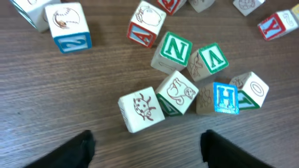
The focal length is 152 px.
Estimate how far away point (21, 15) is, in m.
0.145
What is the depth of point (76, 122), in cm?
13.4
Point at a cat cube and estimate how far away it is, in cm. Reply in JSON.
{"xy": [179, 91], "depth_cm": 13.6}
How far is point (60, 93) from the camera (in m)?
0.137
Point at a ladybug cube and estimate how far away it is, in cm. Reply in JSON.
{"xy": [141, 109], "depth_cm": 12.3}
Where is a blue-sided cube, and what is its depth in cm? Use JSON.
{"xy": [70, 26], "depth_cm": 12.6}
